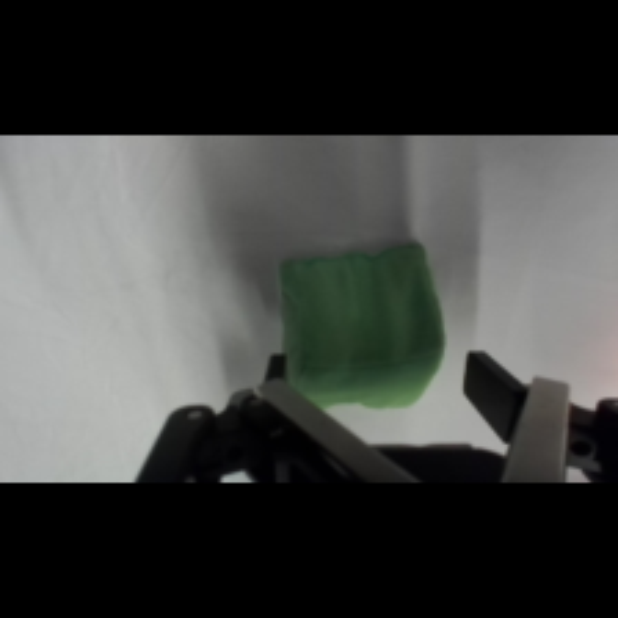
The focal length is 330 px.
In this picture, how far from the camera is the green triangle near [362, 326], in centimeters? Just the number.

16.3

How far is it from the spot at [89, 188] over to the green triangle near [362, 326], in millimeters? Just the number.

157

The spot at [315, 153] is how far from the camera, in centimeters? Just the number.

17.1

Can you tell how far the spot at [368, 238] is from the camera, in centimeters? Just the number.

18.5

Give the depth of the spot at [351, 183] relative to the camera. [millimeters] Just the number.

176

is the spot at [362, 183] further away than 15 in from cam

no

